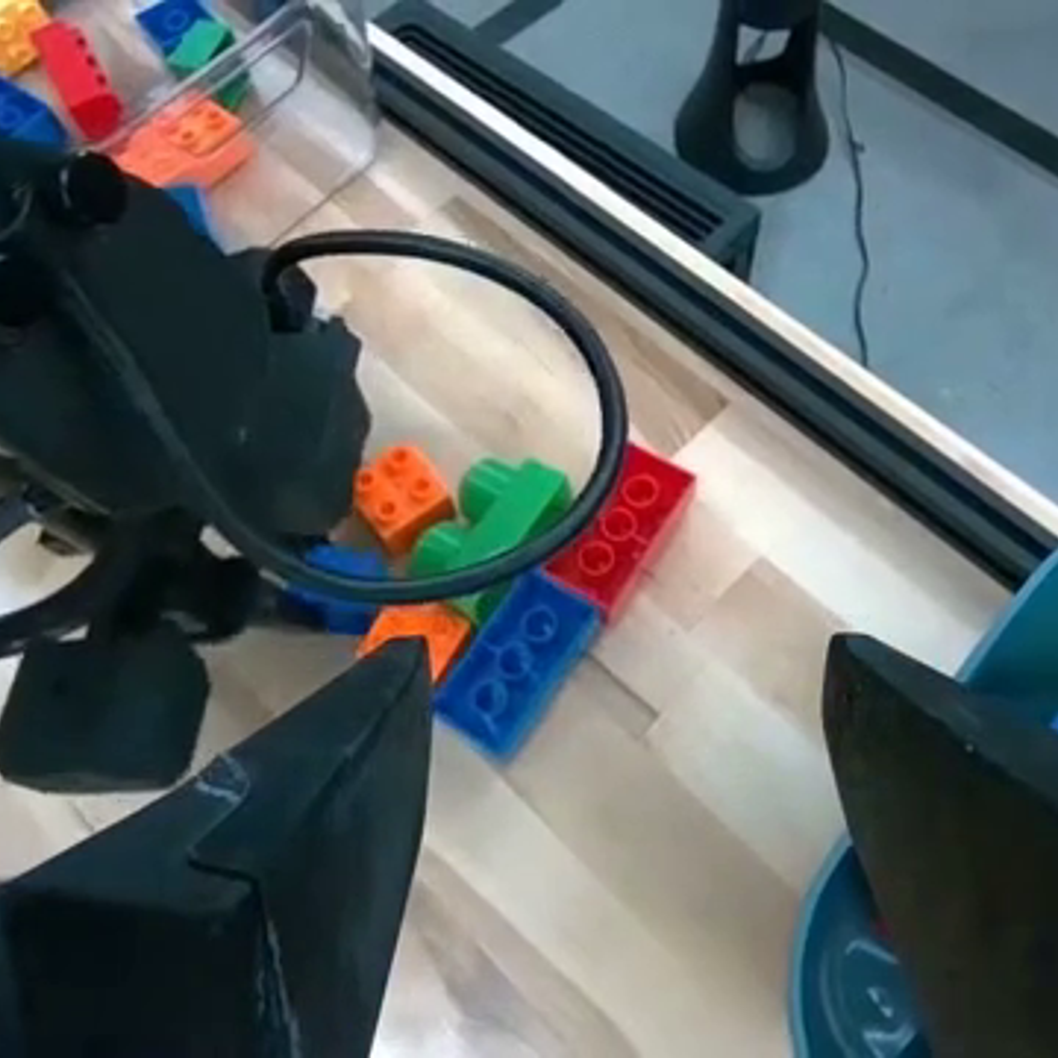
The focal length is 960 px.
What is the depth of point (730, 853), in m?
0.33
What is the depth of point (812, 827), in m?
0.33
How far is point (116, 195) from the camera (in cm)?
17.7
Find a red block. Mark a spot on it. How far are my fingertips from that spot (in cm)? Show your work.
Where the fingertips would meet: pixel (653, 684), depth ≈ 10.9 cm
Red block: pixel (601, 562), depth ≈ 35.6 cm
Forward = object depth − fingertip depth = 35.6 − 10.9 = 24.7 cm
Right of the fingertips ≈ 0.4 cm
Down from the fingertips ≈ -0.3 cm
Straight-line distance = √(forward² + right² + down²) = √(24.7² + 0.4² + (-0.3)²) = 24.7 cm
